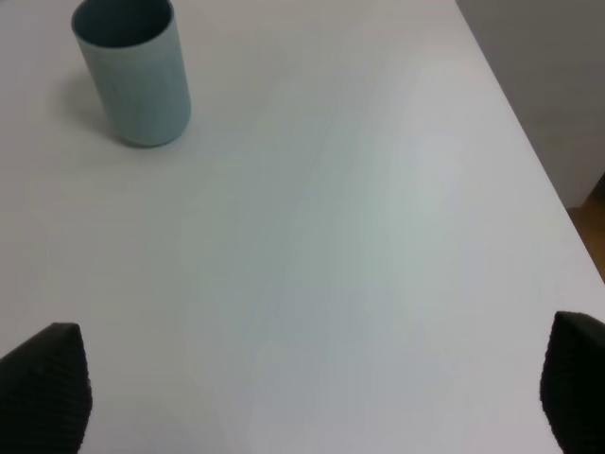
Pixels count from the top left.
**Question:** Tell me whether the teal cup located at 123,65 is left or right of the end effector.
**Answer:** Left

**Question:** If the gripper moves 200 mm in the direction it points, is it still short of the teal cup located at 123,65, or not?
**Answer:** Yes

